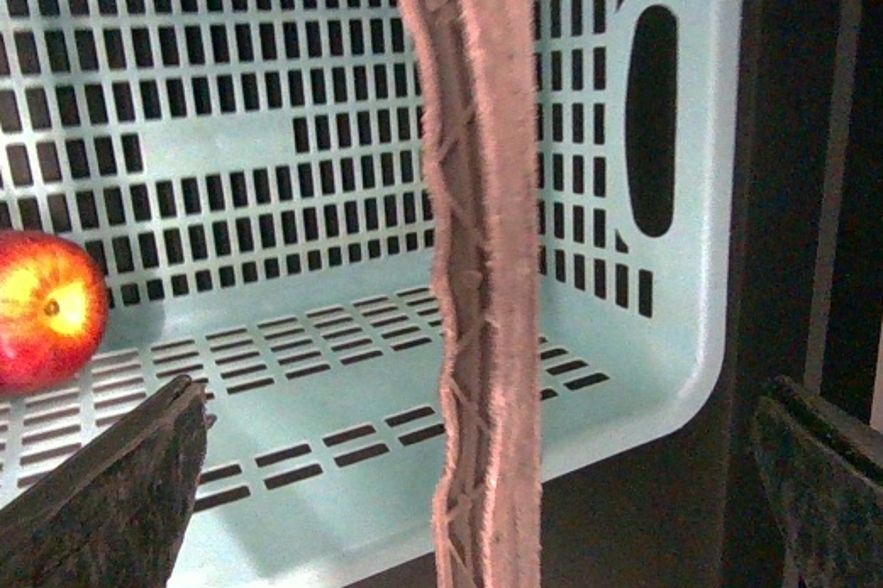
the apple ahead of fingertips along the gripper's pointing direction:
15 cm
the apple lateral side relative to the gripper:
Left
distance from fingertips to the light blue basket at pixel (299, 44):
32 cm
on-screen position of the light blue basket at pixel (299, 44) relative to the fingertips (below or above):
Above
